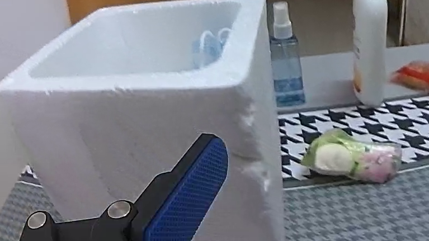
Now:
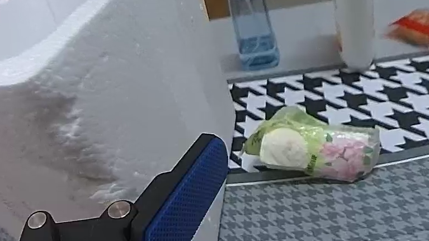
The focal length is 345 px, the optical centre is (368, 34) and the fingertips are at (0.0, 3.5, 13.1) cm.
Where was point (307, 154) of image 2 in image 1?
[351, 161]
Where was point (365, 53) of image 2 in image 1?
[378, 94]
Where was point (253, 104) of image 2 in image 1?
[291, 131]
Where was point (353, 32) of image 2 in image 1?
[371, 77]
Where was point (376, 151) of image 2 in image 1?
[399, 160]
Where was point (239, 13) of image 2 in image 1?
[278, 59]
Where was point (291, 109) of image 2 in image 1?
[332, 132]
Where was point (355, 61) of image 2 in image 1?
[370, 99]
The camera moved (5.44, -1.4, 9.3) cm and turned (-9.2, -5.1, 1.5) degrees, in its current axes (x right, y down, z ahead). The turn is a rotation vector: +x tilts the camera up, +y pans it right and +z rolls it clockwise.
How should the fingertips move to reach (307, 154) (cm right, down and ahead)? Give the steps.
In image 1: (351, 161)
Lens distortion: small
Corrected for the turn = (351, 161) rotated by (9.2, 5.1, -1.5) degrees = (384, 101)
Disparity in x = 384 − 307 = 77 px
Pixels from centre = 384 − 368 = 16 px
Depth = (focal length × move right − pixels from centre × move ahead) / disparity = (345 × 5.44 − 16 × 9.3) / 77 = (1876.8 − 148.8) / 77 = 1728 / 77 = 22.4 cm
Right of the camera ≈ -4.2 cm
Down from the camera ≈ 8.2 cm
Offset = (right, down, depth) − fingertips = (-4.2, 8.2, 22.4) − (0.0, 3.5, 13.1) = (-4.2, 4.7, 9.3) cm
Between the fingers? no
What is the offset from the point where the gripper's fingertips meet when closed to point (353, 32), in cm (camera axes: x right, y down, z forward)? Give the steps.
In image 1: (371, 77)
Lens distortion: small
Corrected for the turn = (371, 77) rotated by (9.2, 5.1, -1.5) degrees = (402, 21)
Disparity in x = 402 − 353 = 49 px
Pixels from centre = 402 − 368 = 34 px
Depth = (focal length × move right − pixels from centre × move ahead) / disparity = (345 × 5.44 − 34 × 9.3) / 49 = (1876.8 − 316.2) / 49 = 1560.6 / 49 = 31.8 cm
Right of the camera = (x − centre x) × depth / focal length = (353 − 368) × 31.8 / 345 = -1.4 cm
Down from the camera = (y − centre y) × depth / focal length = (32 − 34) × 31.8 / 345 = -0.2 cm
Offset = (right, down, depth) − fingertips = (-1.4, -0.2, 31.8) − (0.0, 3.5, 13.1) = (-1.4, -3.7, 18.7) cm
Between the fingers? no
